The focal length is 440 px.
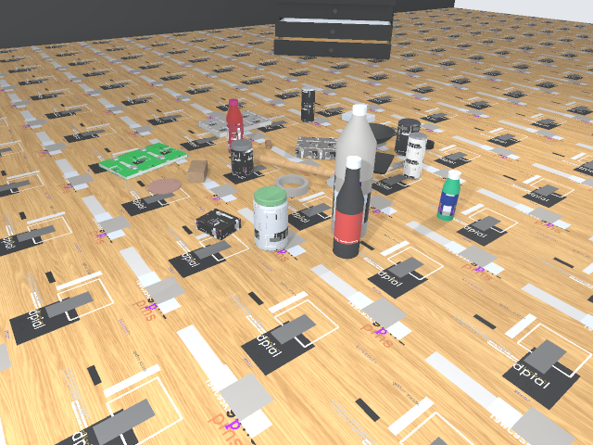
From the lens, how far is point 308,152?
1.450 m

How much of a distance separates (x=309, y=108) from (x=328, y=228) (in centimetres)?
78.2

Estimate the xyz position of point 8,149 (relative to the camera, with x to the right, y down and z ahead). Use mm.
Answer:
(-977, -247, 1490)

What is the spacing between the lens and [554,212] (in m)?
1.177

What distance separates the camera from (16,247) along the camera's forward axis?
1010mm

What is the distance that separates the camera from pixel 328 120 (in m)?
1.786

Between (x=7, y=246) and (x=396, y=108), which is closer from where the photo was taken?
(x=7, y=246)

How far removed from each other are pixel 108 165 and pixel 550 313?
49.00 inches

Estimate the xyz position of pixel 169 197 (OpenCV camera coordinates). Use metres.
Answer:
(-0.355, -0.071, 1.222)

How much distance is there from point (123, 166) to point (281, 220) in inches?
26.00

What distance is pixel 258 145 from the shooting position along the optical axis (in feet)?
5.103

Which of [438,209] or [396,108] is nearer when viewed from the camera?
[438,209]

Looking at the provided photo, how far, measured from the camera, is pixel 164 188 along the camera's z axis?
125.6cm

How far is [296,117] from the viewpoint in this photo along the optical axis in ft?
5.970

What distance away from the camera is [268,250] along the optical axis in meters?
1.002

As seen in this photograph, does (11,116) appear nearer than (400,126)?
No

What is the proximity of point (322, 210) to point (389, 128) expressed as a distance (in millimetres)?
612

